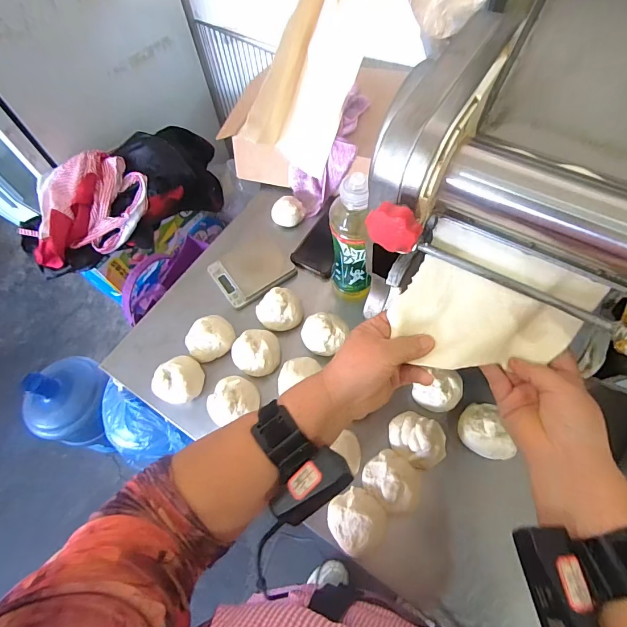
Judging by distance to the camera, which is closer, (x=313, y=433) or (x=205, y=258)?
(x=313, y=433)

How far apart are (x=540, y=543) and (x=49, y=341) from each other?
74.45 inches

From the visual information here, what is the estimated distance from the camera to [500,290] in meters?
0.354

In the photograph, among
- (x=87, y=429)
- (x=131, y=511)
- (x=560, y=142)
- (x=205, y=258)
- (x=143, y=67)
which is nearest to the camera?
(x=131, y=511)

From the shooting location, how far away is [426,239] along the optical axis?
0.380 m

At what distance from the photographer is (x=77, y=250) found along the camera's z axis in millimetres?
829

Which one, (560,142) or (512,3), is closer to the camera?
(560,142)

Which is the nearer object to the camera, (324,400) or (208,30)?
(324,400)

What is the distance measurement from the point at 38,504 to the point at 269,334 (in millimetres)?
1376

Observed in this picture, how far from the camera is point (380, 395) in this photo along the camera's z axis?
356 mm

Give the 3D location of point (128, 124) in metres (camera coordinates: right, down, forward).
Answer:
(-0.491, -0.501, 1.011)

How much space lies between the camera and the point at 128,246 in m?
0.877

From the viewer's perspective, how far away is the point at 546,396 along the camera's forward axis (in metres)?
0.326

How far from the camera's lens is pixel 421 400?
0.531 meters

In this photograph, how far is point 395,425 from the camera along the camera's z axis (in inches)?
20.07

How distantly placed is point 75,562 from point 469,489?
0.466 m

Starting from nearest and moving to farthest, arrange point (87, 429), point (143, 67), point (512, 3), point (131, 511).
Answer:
point (131, 511), point (512, 3), point (143, 67), point (87, 429)

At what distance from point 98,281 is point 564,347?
40.46 inches

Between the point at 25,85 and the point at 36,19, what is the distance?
4.79 inches

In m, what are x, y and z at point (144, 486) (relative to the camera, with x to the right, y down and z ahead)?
(-0.138, 0.142, 0.311)

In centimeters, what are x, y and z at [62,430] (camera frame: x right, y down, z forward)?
(-71.4, 33.2, 108.2)

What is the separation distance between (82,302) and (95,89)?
1074 millimetres

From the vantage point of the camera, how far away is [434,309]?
36.5cm
